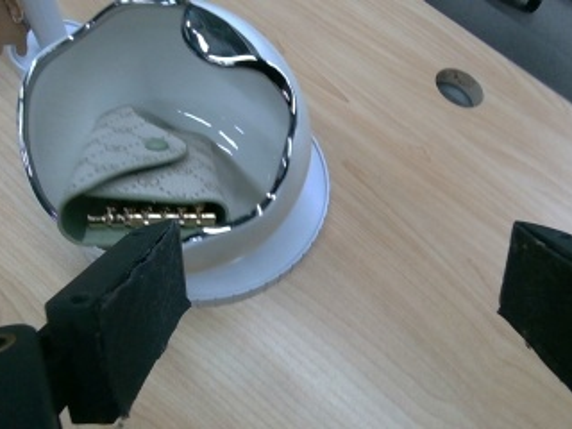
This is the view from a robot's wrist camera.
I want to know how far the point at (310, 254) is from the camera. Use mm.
258
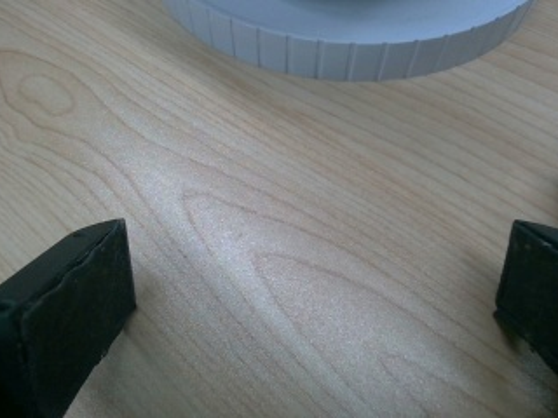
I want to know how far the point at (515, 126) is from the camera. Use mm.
120
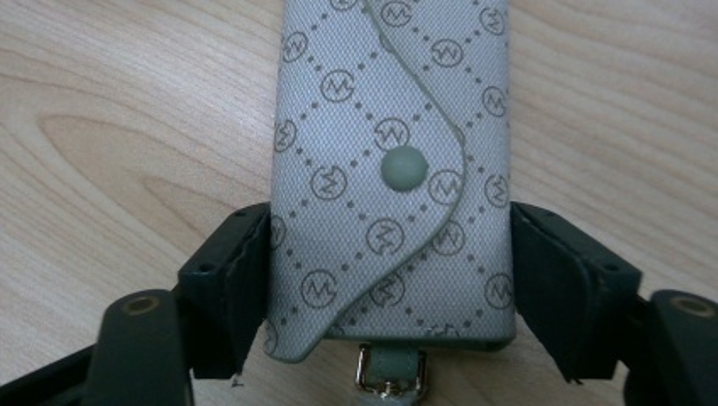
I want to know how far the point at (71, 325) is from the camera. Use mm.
107
